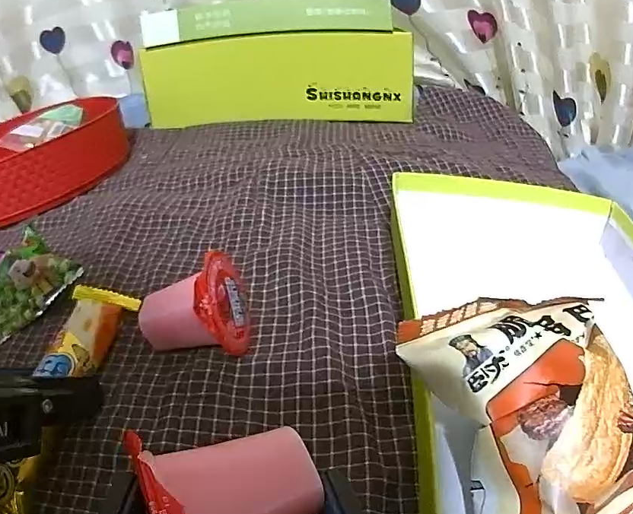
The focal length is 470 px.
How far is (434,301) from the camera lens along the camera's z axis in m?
0.222

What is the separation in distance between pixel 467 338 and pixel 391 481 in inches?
2.26

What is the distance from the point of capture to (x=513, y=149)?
394 mm

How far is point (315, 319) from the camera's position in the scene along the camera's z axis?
21.3 centimetres

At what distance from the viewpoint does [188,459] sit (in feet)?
0.308

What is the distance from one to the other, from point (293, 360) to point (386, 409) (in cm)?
4.5

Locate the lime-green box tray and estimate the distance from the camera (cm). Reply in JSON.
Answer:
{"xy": [504, 240], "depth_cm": 26.4}

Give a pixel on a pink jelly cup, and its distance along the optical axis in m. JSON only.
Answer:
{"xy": [241, 491], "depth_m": 0.092}

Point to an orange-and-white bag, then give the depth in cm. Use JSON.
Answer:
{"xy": [549, 407], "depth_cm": 11.8}

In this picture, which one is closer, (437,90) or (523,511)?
(523,511)

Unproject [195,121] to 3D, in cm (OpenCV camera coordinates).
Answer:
(-11.8, -14.5, 46.1)

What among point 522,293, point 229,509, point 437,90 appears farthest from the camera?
point 437,90

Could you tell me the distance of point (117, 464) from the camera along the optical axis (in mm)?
155

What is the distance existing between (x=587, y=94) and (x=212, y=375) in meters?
0.642

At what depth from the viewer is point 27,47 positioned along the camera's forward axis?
1.848 feet

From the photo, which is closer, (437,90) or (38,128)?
(38,128)

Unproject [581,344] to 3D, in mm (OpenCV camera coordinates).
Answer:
(88, 23, 134)

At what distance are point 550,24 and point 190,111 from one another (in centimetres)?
46.9

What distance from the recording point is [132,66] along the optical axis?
0.612m

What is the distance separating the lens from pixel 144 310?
199 millimetres
